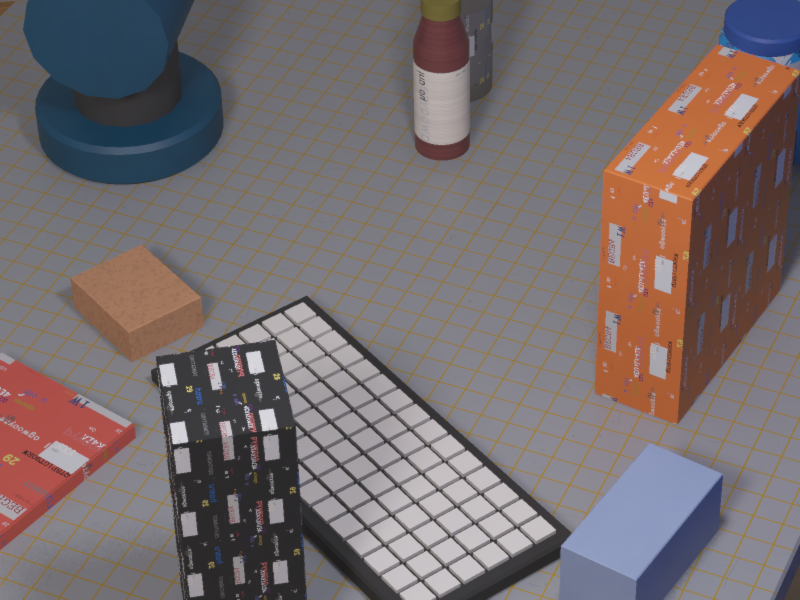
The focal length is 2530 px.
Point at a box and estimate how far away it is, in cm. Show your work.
Location: (137, 302)
Edge pixels: (93, 324), (181, 280)
Size in the image = sqrt((181 - 93)**2 + (324 - 280)**2) = 98 px
True size ~ 6.9 cm
Depth = focal length * true size / size in the image = 2530 * 6.9 / 98 = 178.1 cm
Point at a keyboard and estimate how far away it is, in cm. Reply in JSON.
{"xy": [395, 474], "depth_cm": 164.5}
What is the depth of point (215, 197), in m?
1.901
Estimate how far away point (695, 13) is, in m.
2.077
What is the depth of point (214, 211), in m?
1.888
